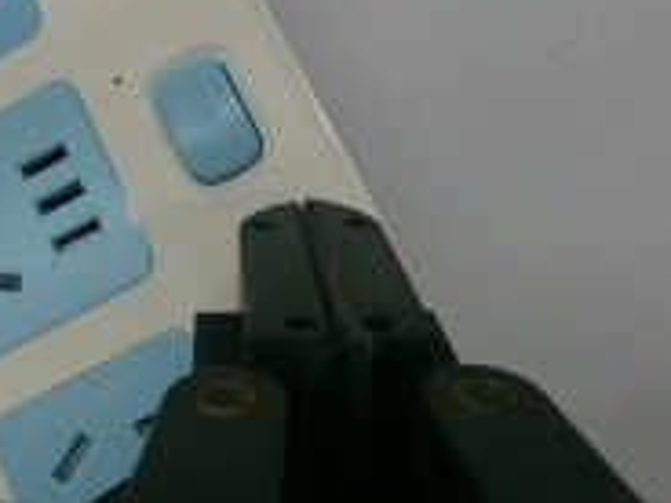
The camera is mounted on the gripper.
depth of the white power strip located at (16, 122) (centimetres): 11
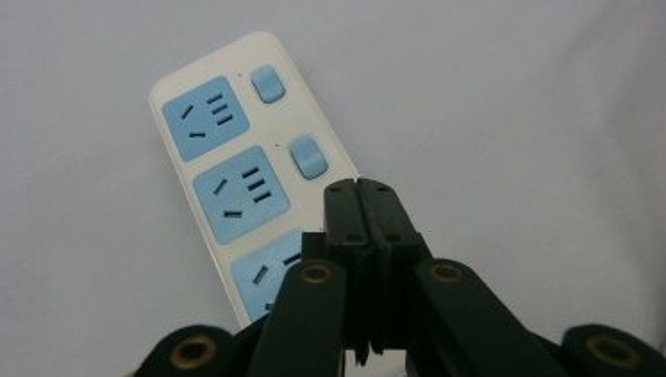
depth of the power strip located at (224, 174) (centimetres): 17
